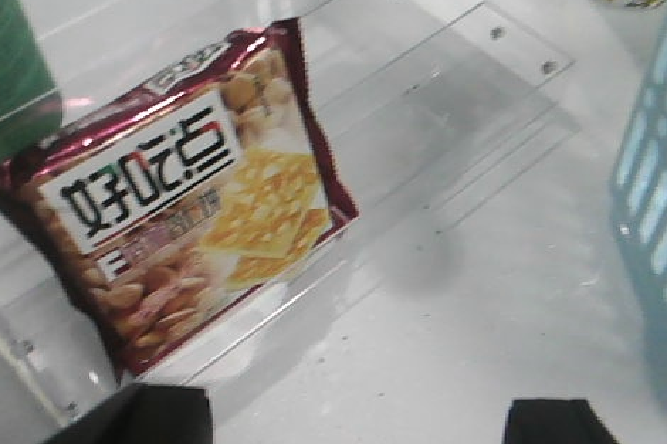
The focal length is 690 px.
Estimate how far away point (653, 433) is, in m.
0.34
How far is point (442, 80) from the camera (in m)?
0.47
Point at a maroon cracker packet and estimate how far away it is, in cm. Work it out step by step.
Position in the image: (195, 190)
Opposite edges: (59, 276), (310, 110)
Span in the image = sqrt((310 - 59)**2 + (276 - 110)**2) = 301 px
Actual span ~ 13.5 cm
Depth = focal length * actual span / span in the image = 690 * 13.5 / 301 = 30.9 cm
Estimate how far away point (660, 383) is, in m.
0.35
